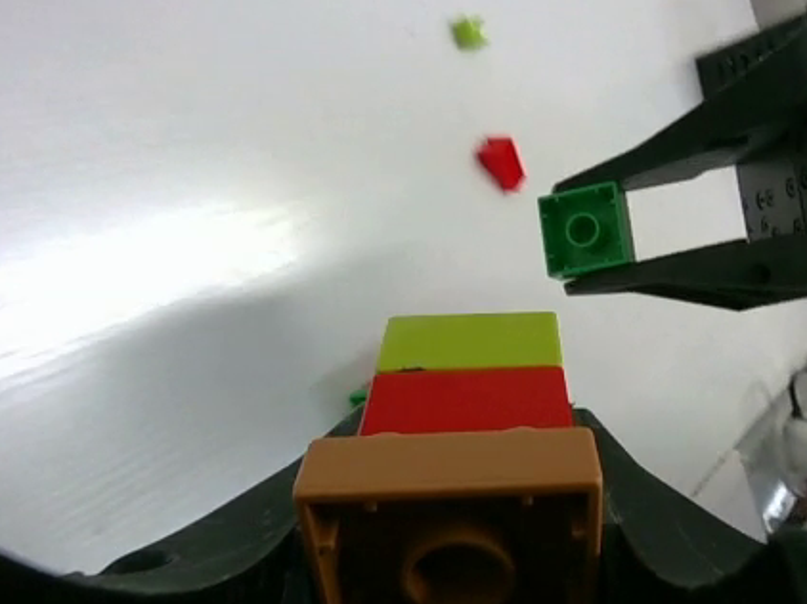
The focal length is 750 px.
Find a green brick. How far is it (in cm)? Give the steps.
Position in the image: (586, 222)
Edges: (544, 237), (628, 223)
Apparent size = √((628 - 544)² + (237 - 223)²) = 85 px
Actual size ≈ 3.3 cm
Distance = focal length × actual size / apparent size = 750 × 3.3 / 85 = 29.1 cm
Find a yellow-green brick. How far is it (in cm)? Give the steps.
Position in the image: (484, 339)
Edges: (382, 344), (560, 338)
Apparent size = √((560 - 382)² + (344 - 338)²) = 178 px
Actual size ≈ 3.1 cm
Distance = focal length × actual size / apparent size = 750 × 3.1 / 178 = 13.1 cm
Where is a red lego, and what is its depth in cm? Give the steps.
Position in the image: (517, 396)
Edges: (368, 404), (567, 397)
Apparent size = √((567 - 368)² + (404 - 397)²) = 199 px
Actual size ≈ 3.0 cm
Distance = focal length × actual size / apparent size = 750 × 3.0 / 199 = 11.3 cm
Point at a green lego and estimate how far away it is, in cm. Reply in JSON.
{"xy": [467, 27], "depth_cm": 47.0}
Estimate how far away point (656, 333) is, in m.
0.59
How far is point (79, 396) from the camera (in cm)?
29.2
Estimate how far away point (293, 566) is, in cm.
8.0
